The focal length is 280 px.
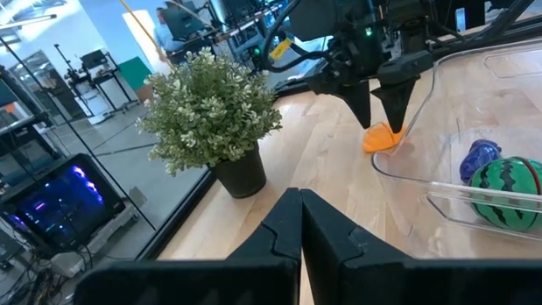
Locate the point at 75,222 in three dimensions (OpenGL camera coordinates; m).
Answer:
(-1.435, -0.512, -2.087)

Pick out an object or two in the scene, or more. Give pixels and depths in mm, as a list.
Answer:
- tupperware (449,200): 288 mm

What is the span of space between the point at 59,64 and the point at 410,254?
6006 mm

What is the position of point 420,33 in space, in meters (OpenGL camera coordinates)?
(0.338, 0.268, -0.631)

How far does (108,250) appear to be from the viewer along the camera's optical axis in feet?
6.89

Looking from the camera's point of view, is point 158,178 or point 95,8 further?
point 95,8

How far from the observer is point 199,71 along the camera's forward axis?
1.173 feet

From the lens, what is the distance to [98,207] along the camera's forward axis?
2.24 meters

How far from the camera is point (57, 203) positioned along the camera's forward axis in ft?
6.63

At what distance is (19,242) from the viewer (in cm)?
215.2

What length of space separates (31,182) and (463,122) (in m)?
2.46

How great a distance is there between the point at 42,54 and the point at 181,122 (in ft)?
19.19

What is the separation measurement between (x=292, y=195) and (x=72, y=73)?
6026mm

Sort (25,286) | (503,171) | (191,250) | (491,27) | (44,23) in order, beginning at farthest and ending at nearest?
(44,23) → (25,286) → (491,27) → (191,250) → (503,171)

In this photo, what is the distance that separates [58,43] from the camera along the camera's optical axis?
4.72m

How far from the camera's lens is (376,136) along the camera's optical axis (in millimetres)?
450

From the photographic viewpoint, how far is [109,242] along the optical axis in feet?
7.20

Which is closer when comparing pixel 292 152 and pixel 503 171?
pixel 503 171
